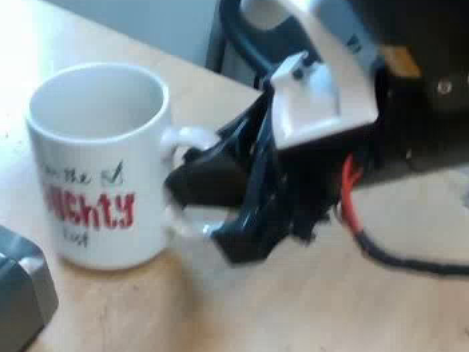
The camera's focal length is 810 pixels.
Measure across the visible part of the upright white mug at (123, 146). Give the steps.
True size ~ 11.9 cm
Edges: (106, 63), (148, 260)
Size in pixels = sqrt((148 - 106)**2 + (260 - 63)**2) = 201 px
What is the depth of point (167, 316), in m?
0.482
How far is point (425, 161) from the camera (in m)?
0.341
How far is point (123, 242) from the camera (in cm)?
47.0
